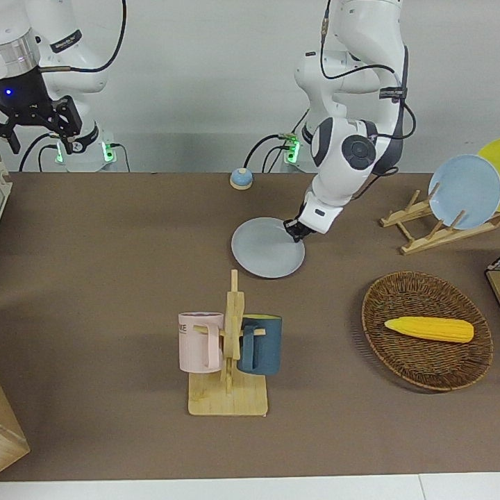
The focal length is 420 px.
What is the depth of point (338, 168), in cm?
81.1
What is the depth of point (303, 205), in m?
0.978
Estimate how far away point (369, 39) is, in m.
0.815
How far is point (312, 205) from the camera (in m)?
0.904
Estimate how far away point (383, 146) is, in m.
0.867
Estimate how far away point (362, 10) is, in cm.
80.4
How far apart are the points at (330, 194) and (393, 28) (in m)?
0.330
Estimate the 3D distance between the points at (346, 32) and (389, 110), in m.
0.177
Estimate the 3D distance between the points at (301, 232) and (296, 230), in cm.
1.9
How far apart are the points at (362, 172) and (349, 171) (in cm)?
2.5
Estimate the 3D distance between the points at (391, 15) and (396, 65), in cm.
9.1
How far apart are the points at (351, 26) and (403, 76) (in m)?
0.146
